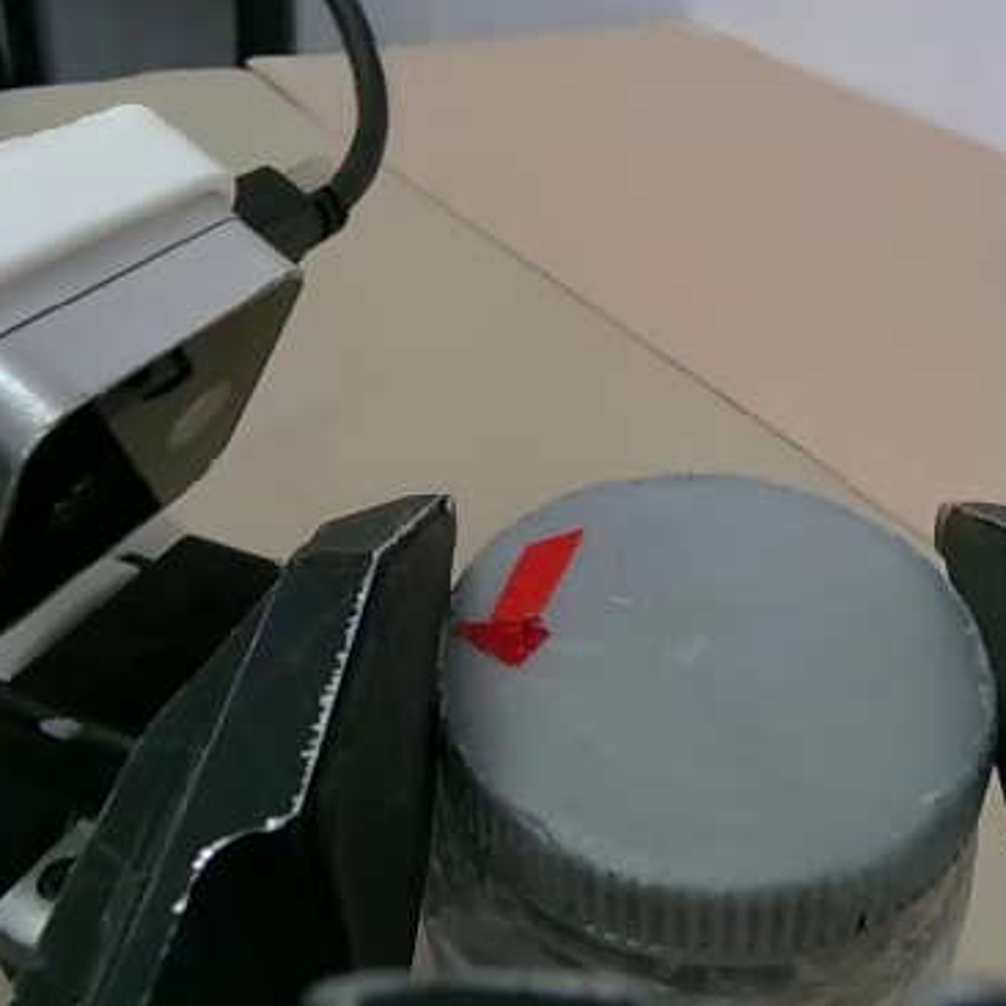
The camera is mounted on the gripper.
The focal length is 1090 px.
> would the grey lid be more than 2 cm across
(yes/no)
Yes.
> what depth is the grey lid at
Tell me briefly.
It's 8.3 cm away.
